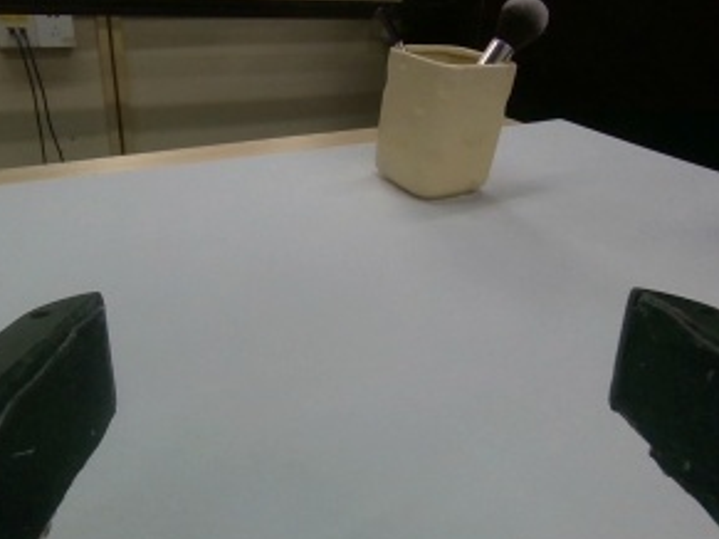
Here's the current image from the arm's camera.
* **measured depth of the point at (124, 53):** 137 cm
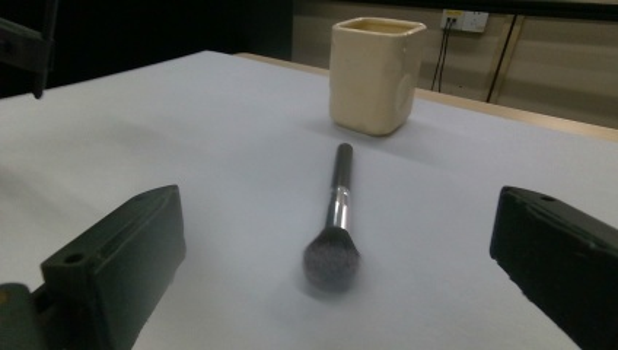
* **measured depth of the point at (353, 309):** 18 cm
